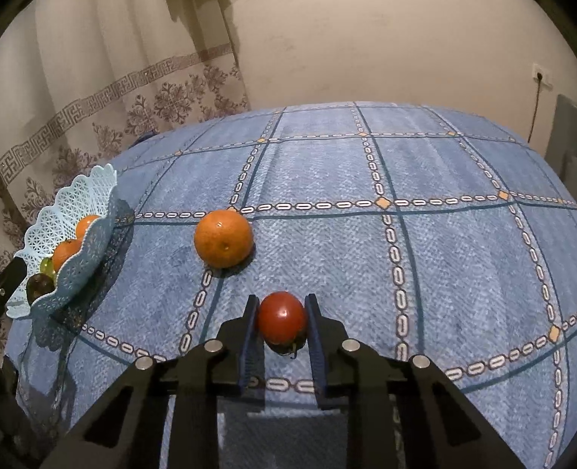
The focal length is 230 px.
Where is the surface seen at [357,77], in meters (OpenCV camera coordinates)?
(0.294, -0.662, 0.784)

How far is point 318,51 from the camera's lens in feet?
2.407

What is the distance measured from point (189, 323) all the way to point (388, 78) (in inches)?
41.92

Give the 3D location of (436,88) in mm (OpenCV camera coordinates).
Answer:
(648, -641, 709)

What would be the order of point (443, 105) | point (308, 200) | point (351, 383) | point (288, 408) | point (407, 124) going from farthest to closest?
1. point (443, 105)
2. point (407, 124)
3. point (308, 200)
4. point (288, 408)
5. point (351, 383)

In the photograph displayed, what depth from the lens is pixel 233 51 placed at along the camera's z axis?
0.765 m

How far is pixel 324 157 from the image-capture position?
0.226m

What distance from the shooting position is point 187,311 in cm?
13.8

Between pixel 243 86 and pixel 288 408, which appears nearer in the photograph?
pixel 288 408

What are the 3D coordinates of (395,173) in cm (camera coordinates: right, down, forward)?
(9.8, -5.7, 19.3)

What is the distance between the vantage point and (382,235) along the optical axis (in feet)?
0.499

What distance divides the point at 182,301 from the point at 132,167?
29.7 cm

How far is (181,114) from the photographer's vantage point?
1.901 feet

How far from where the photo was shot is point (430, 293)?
117mm

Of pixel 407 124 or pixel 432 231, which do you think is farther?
pixel 407 124

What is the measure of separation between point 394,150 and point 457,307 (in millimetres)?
175

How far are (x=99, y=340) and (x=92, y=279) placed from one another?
0.245ft

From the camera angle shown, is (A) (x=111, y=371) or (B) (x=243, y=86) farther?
(B) (x=243, y=86)

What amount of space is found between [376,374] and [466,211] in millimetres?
159

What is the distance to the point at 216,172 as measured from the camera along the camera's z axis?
24.3 cm

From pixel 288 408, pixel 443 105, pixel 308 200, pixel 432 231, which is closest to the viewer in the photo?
pixel 288 408

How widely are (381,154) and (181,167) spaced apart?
23.5 cm

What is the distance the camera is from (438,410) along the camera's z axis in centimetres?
4.1
